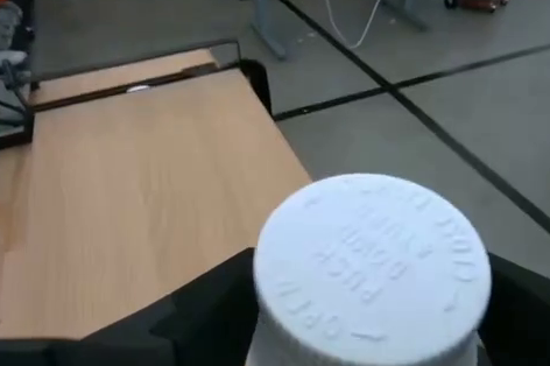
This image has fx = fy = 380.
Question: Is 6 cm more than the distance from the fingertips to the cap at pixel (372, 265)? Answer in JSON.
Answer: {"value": true}

